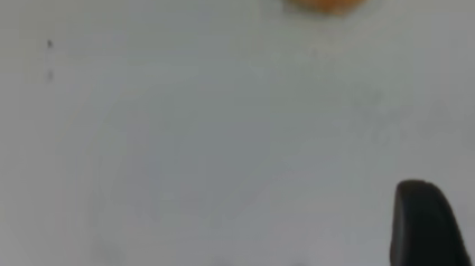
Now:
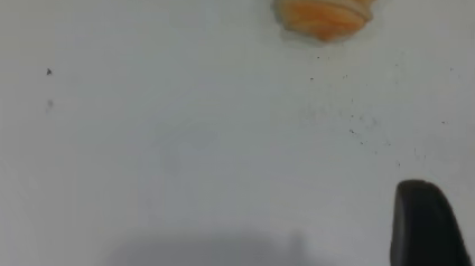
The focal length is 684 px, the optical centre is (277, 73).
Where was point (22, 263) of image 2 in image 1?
[23, 233]
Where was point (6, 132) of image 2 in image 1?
[7, 103]
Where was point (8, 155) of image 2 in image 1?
[9, 127]
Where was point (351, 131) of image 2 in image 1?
[354, 103]
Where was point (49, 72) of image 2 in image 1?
[49, 43]
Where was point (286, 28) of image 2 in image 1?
[288, 2]
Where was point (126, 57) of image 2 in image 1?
[129, 31]
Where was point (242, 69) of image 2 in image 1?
[245, 43]
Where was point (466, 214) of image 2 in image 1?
[471, 184]
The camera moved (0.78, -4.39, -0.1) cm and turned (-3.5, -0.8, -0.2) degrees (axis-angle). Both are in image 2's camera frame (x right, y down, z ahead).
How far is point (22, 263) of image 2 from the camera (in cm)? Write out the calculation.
In image 1: (23, 233)
Lens distortion: small
Without the rotation = (23, 233) rotated by (3.5, 0.8, 0.2) degrees = (36, 188)
Shift in y = 188 − 263 = -75 px
Pixels from centre = 188 − 73 = 115 px
Depth = (focal length × move down − pixels from centre × move ahead) ÷ shift = (684 × (-4.39) − 115 × (-0.1)) ÷ (-75) = (-3002.76 − (-11.5)) ÷ (-75) = -2991.26 ÷ (-75) = 39.9 cm
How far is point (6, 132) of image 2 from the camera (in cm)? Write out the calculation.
In image 1: (7, 103)
Lens distortion: small
Without the rotation = (7, 103) rotated by (3.5, 0.8, 0.2) degrees = (18, 60)
Shift in y = 60 − 132 = -72 px
Pixels from centre = 60 − 73 = -13 px
Depth = (focal length × move down − pixels from centre × move ahead) ÷ shift = (684 × (-4.39) − (-13) × (-0.1)) ÷ (-72) = (-3002.76 − 1.3) ÷ (-72) = -3004.06 ÷ (-72) = 41.7 cm
